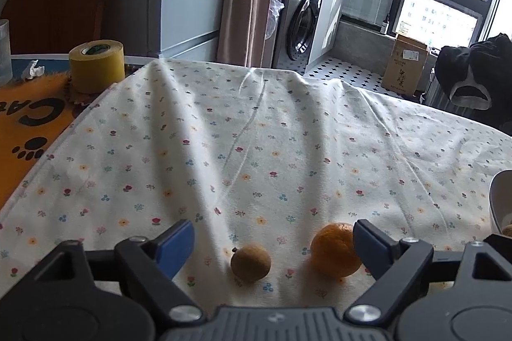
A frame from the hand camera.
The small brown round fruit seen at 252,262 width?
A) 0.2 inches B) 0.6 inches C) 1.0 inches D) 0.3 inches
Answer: C
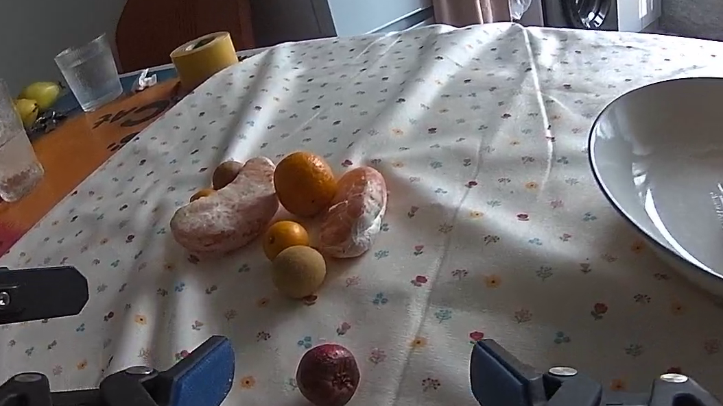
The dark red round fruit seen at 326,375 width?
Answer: 1.0 inches
